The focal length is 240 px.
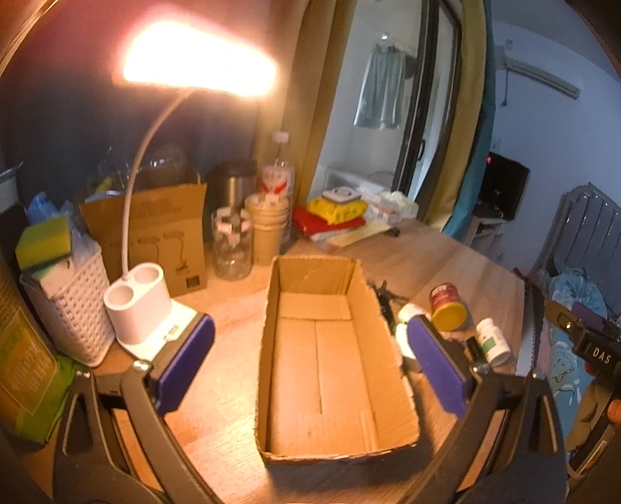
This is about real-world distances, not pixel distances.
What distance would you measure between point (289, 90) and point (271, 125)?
0.090 metres

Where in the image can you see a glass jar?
[231,248]

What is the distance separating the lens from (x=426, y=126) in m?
1.122

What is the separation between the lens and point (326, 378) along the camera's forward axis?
0.788ft

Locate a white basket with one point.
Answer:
[74, 310]

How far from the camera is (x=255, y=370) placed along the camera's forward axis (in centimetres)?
24.1

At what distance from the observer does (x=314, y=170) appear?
0.547m

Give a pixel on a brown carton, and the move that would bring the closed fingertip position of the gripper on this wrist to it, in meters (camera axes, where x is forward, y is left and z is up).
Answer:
[155, 237], offset (0.127, 0.193, 0.051)

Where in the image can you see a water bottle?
(278, 182)

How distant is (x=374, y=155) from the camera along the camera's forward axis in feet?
7.471

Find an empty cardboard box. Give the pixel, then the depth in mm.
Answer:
(330, 372), 247 mm

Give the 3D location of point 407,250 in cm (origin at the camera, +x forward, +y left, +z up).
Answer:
(54.5, -24.1, -0.2)

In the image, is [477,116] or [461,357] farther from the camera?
[477,116]

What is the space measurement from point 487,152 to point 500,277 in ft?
2.568

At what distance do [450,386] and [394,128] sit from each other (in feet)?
6.561

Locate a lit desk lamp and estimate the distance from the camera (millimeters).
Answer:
(144, 299), 215 millimeters

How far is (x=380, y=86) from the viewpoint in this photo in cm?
156.1

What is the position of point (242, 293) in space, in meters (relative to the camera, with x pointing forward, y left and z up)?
(0.352, 0.101, -0.067)

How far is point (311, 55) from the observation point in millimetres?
362

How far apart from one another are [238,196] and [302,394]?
315mm

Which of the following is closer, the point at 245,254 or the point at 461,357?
the point at 461,357

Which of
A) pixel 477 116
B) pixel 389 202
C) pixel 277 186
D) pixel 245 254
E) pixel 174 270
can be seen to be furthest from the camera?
pixel 477 116

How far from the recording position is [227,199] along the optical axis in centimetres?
38.1
